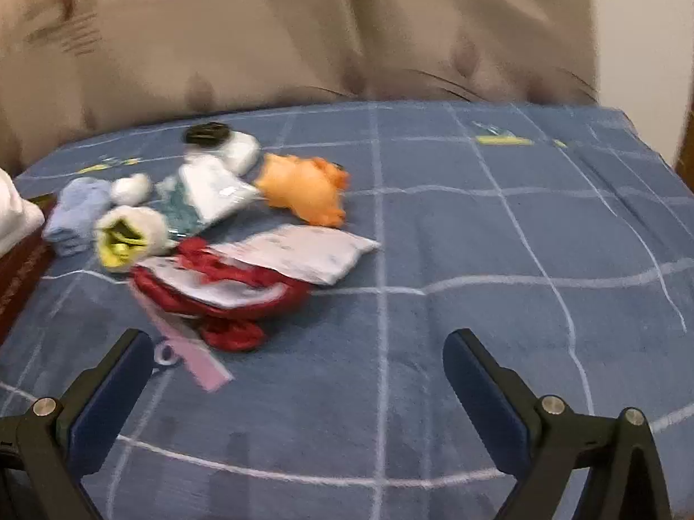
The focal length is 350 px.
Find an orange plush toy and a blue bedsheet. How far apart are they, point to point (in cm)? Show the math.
Orange plush toy: pixel (304, 186), depth ~ 26.9 cm
Blue bedsheet: pixel (339, 457), depth ~ 13.1 cm
Gap across the image ~ 13.8 cm
Depth gap = 26.9 - 13.1 = 13.8 cm
Distance = sqrt(gap across the image**2 + depth gap**2) = sqrt(13.8**2 + 13.8**2) = 19.5 cm
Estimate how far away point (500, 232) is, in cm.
24.4
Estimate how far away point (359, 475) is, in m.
0.122
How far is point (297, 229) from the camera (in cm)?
24.0
